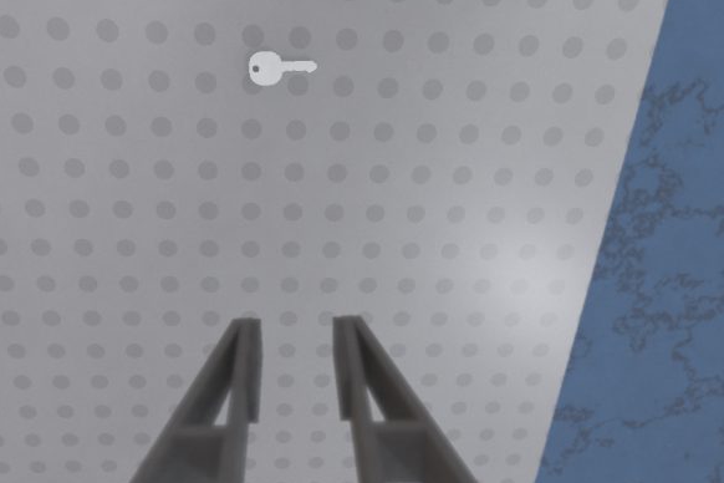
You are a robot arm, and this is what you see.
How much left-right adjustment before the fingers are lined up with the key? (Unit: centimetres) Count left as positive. 0.9
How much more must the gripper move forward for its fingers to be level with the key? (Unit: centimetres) 24.9
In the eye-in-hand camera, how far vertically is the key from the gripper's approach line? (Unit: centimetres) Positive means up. 0.9
